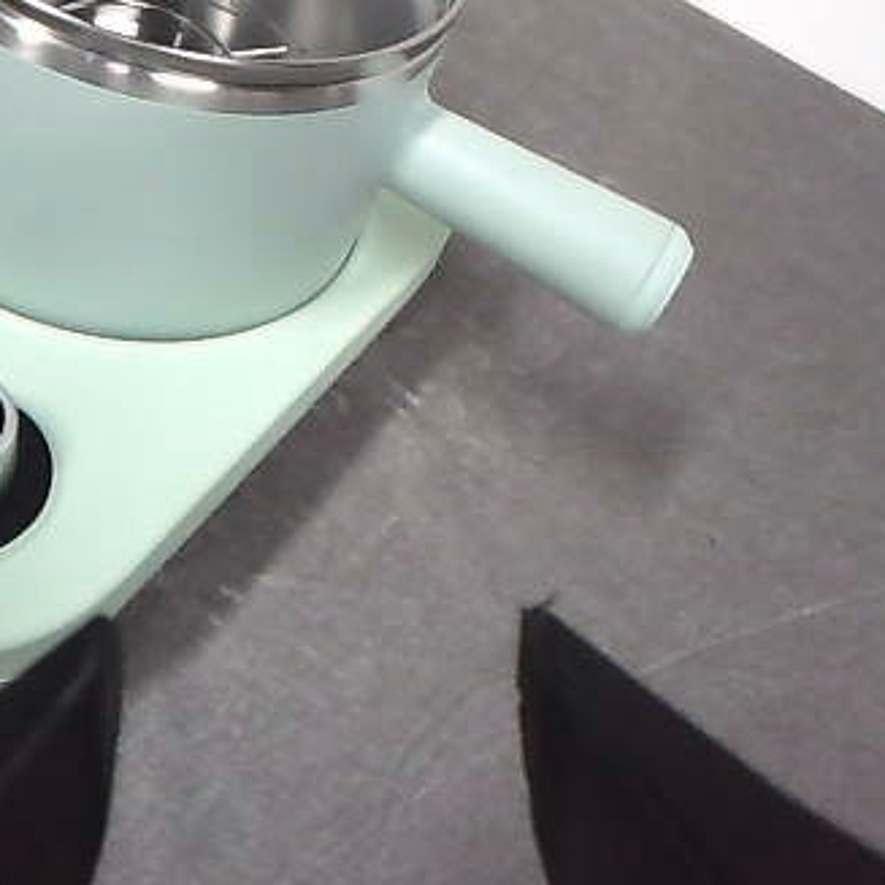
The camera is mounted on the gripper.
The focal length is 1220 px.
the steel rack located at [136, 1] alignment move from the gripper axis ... 5.4 centimetres left, then 4.0 centimetres up
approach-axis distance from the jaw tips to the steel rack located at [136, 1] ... 27.6 centimetres
